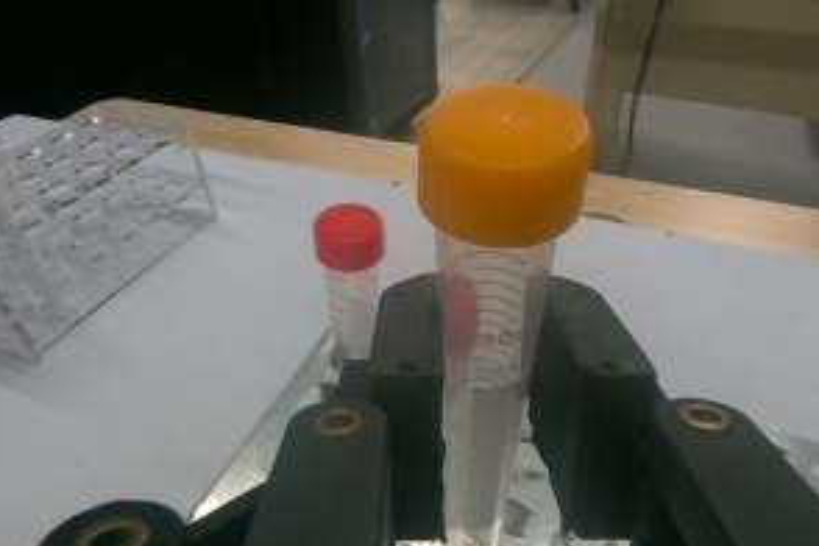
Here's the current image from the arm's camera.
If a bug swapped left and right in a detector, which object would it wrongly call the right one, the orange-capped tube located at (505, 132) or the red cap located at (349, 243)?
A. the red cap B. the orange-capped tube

A

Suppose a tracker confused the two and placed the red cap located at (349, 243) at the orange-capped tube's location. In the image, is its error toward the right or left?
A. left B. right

B

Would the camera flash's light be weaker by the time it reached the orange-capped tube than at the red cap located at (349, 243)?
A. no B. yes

A

